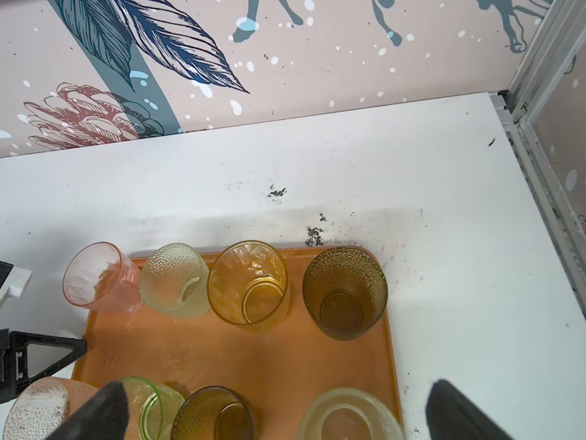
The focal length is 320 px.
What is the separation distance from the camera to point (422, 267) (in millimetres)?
394

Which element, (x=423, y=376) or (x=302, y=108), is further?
(x=302, y=108)

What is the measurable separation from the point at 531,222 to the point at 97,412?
471mm

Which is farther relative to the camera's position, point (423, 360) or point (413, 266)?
point (413, 266)

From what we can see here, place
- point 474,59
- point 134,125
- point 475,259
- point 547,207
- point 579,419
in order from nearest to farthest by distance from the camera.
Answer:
point 579,419 → point 475,259 → point 547,207 → point 474,59 → point 134,125

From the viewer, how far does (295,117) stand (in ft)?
1.836

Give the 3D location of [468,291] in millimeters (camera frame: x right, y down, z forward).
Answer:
(201, 77, 374)

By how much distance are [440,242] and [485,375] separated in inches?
5.55

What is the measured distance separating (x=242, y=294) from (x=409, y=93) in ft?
1.320

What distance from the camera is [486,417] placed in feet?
0.264

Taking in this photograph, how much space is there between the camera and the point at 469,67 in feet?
1.597

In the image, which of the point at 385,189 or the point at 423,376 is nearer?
the point at 423,376

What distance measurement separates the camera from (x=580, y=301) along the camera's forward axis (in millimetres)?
369

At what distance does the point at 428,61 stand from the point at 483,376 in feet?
1.309

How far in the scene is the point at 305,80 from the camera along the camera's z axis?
0.505 metres

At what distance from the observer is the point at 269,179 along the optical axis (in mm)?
486

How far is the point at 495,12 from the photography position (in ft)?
1.383

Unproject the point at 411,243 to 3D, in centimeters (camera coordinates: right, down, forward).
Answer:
(15.0, 2.8, 41.0)

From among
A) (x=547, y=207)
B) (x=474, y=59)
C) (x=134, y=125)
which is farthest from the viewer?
(x=134, y=125)

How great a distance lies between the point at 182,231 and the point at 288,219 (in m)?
0.160

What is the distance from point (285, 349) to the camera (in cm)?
36.9

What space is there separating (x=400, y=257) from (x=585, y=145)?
0.272 metres

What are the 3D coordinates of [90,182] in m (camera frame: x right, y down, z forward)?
(-0.359, -0.061, 0.538)
